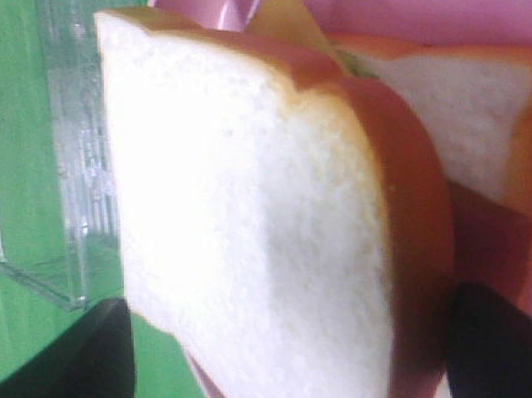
Q1. The top slice at (258, 249), left or right of the fingertips, and how much? Measure in centimetres.
A1. Left: 0.5 centimetres

Q2. How deep is the top slice at (258, 249) relative to the fingertips, in the gripper's pointing direction? Measure in centimetres.
A2. 2.4 centimetres

